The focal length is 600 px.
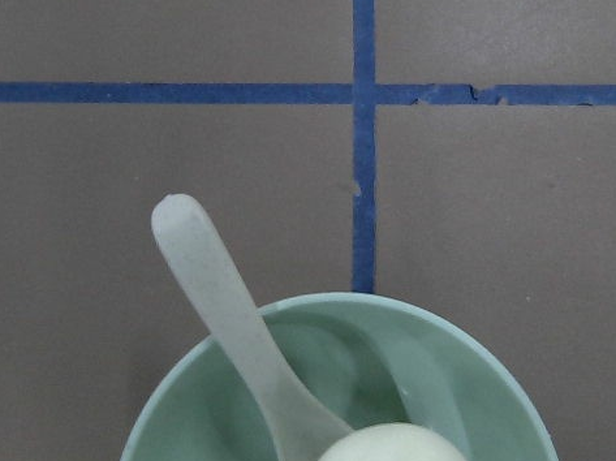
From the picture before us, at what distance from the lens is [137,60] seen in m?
0.284

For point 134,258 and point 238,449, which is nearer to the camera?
point 238,449

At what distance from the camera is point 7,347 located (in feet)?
0.853

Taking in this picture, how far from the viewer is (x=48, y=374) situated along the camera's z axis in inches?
10.09

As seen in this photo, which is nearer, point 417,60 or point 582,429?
point 582,429

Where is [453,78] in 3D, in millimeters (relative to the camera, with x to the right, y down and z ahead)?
(66, -69, 272)

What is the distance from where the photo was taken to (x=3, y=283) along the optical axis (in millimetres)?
265

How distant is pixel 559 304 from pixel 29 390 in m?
0.225

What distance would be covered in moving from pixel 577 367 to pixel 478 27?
15.8cm

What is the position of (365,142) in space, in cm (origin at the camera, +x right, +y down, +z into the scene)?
(2.6, -3.9, 27.0)

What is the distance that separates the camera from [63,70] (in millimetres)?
285

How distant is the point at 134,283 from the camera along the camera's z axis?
26.0cm

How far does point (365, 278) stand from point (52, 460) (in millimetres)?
150

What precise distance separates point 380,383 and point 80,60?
0.198m

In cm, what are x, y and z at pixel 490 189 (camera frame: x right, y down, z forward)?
(8.0, -1.8, 25.9)

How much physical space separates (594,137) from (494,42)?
0.206 feet

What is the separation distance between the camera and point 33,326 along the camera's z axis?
0.854ft

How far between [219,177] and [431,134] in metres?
0.096

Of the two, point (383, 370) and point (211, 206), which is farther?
point (211, 206)

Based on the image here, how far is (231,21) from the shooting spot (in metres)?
0.285

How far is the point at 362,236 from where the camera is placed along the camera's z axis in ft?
0.854
